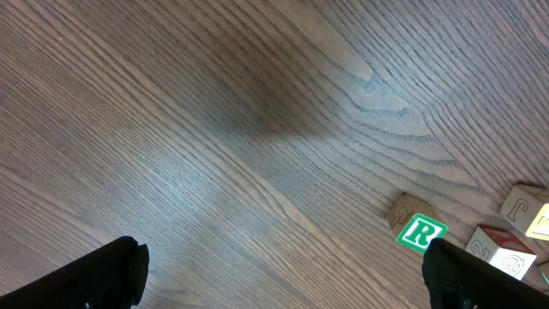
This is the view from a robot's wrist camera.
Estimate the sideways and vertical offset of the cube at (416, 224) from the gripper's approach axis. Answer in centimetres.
Right: 10.9 centimetres; down: 7.0 centimetres
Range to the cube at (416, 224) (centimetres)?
21.4 centimetres
